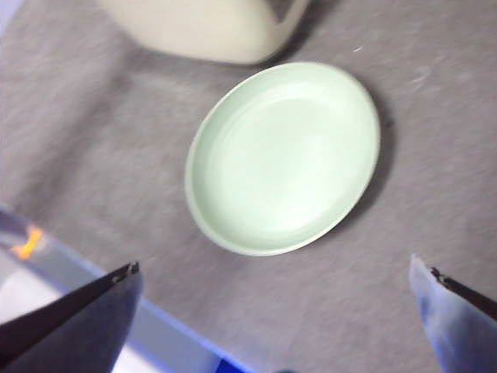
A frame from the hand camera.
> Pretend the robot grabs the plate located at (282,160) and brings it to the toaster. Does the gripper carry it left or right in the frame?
left
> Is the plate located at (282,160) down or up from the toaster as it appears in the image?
down
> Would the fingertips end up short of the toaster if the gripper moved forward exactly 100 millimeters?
yep
